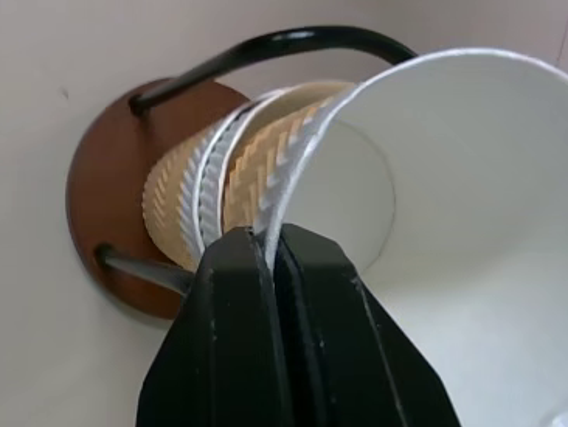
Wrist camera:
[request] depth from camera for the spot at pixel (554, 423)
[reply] About 10.8 centimeters
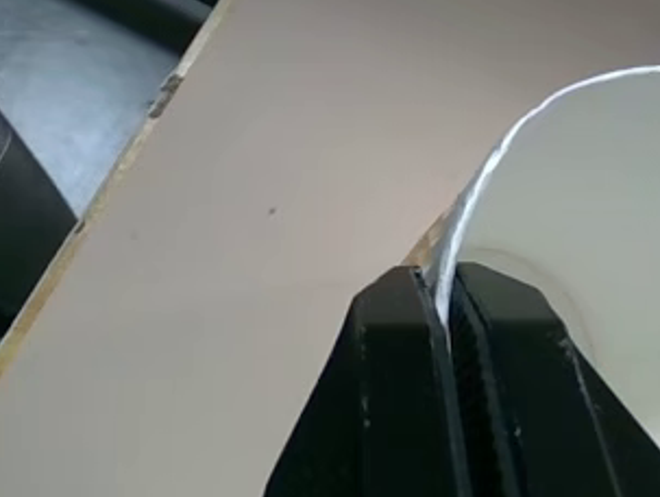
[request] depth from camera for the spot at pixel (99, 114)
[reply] About 97.6 centimeters
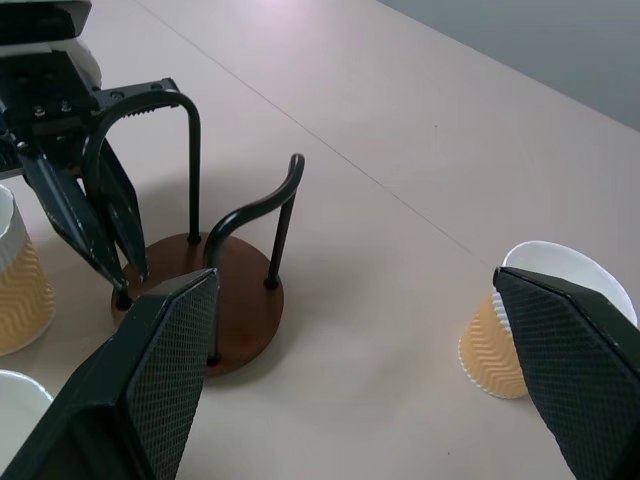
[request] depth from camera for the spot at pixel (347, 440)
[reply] About 23.3 centimeters
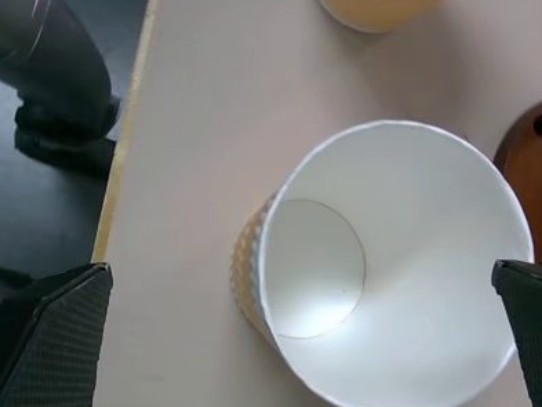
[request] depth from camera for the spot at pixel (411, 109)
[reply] About 24.0 centimeters
